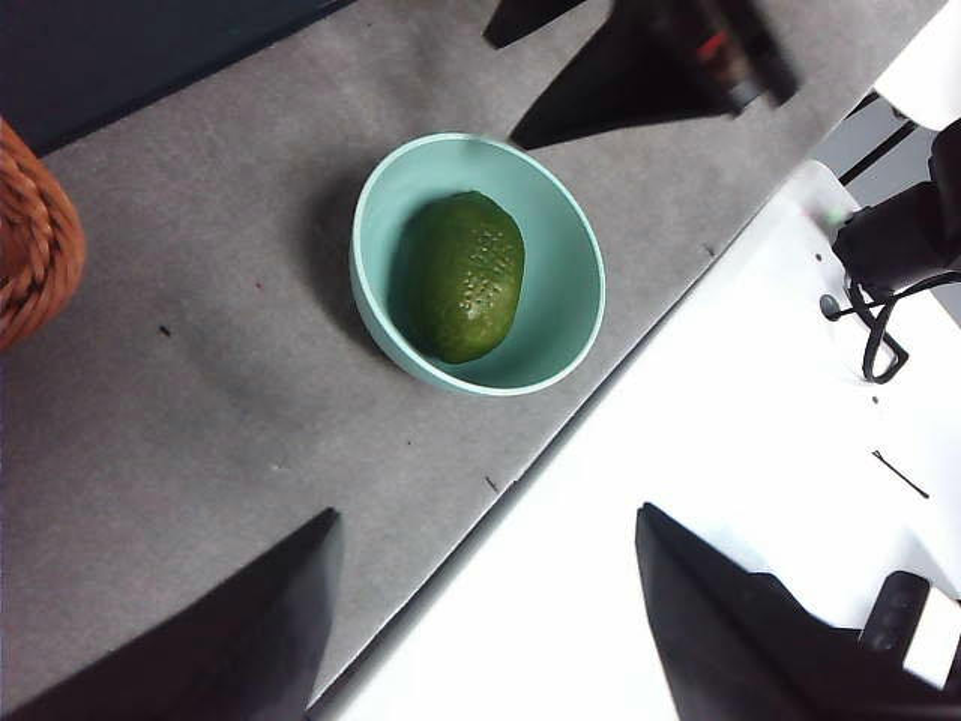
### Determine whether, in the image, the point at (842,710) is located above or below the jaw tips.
Below

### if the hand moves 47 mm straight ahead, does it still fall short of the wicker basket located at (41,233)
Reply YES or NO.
YES

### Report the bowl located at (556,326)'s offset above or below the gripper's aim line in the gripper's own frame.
Down: 26 mm

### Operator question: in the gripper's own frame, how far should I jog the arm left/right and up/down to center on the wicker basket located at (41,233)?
Left: 141 mm / up: 34 mm

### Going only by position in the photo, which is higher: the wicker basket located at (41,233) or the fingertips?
The wicker basket located at (41,233)

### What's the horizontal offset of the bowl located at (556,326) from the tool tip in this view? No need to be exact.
Right: 29 mm

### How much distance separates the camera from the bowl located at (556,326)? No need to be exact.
321 mm

